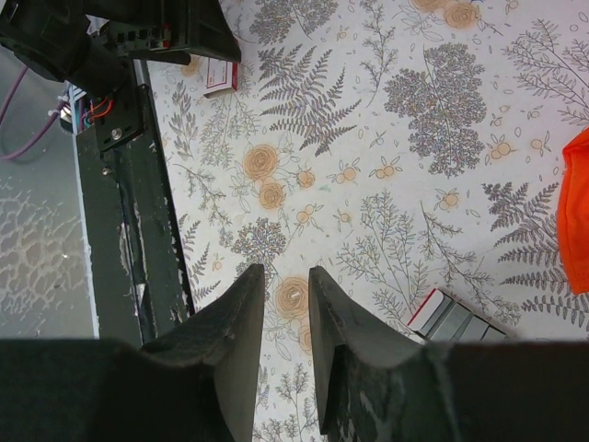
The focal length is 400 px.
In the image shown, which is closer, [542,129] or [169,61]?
[542,129]

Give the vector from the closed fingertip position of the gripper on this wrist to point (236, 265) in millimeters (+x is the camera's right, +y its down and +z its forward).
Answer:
(-55, 25, 253)

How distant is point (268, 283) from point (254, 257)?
0.03 m

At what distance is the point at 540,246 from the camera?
0.31m

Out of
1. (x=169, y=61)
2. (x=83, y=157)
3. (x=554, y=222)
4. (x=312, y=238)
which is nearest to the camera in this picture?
(x=554, y=222)

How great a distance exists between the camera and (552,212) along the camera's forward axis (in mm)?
312

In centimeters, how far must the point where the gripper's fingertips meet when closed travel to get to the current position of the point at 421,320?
20.8

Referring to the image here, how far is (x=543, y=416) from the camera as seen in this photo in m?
0.03

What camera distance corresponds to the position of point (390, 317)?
337 millimetres

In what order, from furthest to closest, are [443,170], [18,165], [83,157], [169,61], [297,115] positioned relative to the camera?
[18,165] > [83,157] > [169,61] > [297,115] > [443,170]

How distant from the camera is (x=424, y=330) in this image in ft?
1.05

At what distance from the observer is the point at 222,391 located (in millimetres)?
63

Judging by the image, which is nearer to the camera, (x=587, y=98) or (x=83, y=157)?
(x=587, y=98)

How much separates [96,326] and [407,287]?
13.60 inches

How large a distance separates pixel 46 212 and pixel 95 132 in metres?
0.13

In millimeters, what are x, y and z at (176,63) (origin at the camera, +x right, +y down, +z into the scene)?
(-139, -184, 465)

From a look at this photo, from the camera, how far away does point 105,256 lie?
1.528 feet

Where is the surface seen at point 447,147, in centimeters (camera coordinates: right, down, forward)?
(13.5, -6.5, 35.3)

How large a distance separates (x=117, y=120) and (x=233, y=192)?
206 millimetres

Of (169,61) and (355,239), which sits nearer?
(355,239)

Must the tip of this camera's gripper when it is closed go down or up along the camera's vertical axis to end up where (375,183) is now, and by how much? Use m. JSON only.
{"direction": "up", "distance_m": 0.054}

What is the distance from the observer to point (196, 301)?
1.344 feet

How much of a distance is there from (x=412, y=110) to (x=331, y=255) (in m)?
0.15

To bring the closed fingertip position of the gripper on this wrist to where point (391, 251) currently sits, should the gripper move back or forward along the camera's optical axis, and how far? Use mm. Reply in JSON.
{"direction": "forward", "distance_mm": 201}

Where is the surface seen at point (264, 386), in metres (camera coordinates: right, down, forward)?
(-0.028, 0.152, 0.362)

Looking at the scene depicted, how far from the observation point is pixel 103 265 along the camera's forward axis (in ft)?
1.52

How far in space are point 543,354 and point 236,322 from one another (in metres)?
0.07
